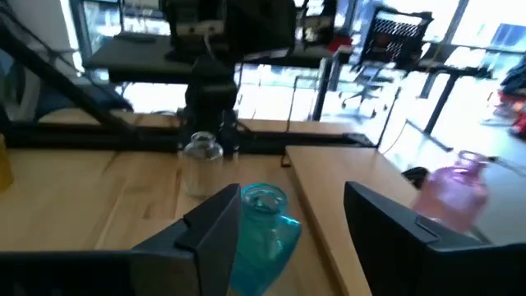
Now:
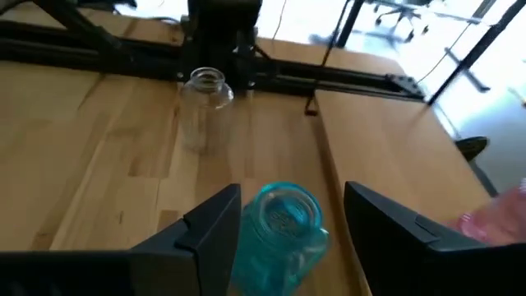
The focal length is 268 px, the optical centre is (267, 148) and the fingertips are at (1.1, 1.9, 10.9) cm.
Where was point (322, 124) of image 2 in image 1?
[295, 171]
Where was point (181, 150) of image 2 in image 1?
[184, 197]
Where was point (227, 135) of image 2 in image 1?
[220, 183]
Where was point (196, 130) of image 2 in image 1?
[195, 179]
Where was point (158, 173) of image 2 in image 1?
[166, 216]
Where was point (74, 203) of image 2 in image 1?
[100, 240]
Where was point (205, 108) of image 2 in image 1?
[201, 160]
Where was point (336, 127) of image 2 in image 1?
[305, 169]
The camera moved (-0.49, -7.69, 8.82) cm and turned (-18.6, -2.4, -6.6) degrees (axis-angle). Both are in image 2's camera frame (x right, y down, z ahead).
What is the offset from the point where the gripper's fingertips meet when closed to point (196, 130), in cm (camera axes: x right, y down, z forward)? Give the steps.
In image 1: (195, 179)
Lens distortion: small
Without the rotation = (195, 179) rotated by (18.6, 2.4, 6.6) degrees = (208, 83)
Shift in y = 83 - 130 = -47 px
Pixels from centre = 83 - 148 = -65 px
Depth = (focal length * move down - pixels from centre * move ahead) / shift = (268 * (-7.69) - (-65) * 8.82) / (-47) = (-2060.92 - (-573.3)) / (-47) = -1487.62 / (-47) = 31.7 cm
Right of the camera = (x - centre x) * depth / focal length = (196 - 267) * 31.7 / 268 = -8.4 cm
Down from the camera = (y - centre y) * depth / focal length = (130 - 148) * 31.7 / 268 = -2.1 cm
Offset = (right, down, depth) - fingertips = (-8.4, -2.1, 31.7) - (1.1, 1.9, 10.9) = (-9.5, -4.0, 20.8) cm
Between the fingers? no
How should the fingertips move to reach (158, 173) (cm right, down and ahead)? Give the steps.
In image 1: (166, 216)
Lens distortion: small
Without the rotation = (166, 216) rotated by (18.6, 2.4, 6.6) degrees = (179, 116)
Shift in y = 116 - 173 = -57 px
Pixels from centre = 116 - 148 = -32 px
Depth = (focal length * move down - pixels from centre * move ahead) / shift = (268 * (-7.69) - (-32) * 8.82) / (-57) = (-2060.92 - (-282.24)) / (-57) = -1778.68 / (-57) = 31.2 cm
Right of the camera = (x - centre x) * depth / focal length = (158 - 267) * 31.2 / 268 = -12.7 cm
Down from the camera = (y - centre y) * depth / focal length = (173 - 148) * 31.2 / 268 = 2.9 cm
Offset = (right, down, depth) - fingertips = (-12.7, 2.9, 31.2) - (1.1, 1.9, 10.9) = (-13.8, 1.0, 20.3) cm
Between the fingers? no
